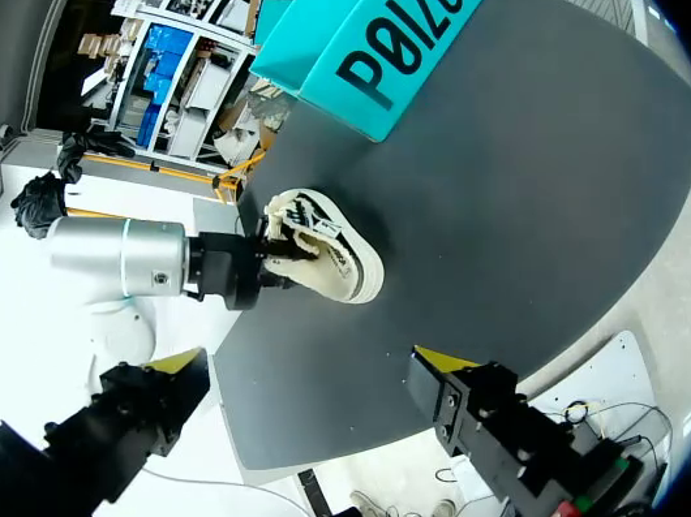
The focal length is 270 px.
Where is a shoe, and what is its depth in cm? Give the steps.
Pixel: (347, 268)
Opposite edges: (305, 286), (339, 210)
Size in pixels = sqrt((339 - 305)**2 + (286 - 210)**2) = 83 px
True size ~ 11.9 cm
Depth = focal length * true size / size in pixels = 270 * 11.9 / 83 = 38.7 cm
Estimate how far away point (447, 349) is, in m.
0.261
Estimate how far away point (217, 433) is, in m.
1.265
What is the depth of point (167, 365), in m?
0.089
